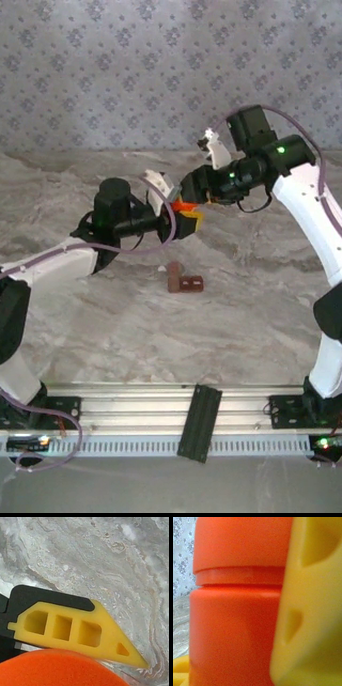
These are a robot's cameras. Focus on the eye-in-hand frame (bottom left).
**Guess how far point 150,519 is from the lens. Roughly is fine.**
0.38 m

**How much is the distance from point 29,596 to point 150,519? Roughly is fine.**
0.31 m

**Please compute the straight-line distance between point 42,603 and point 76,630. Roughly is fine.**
0.02 m

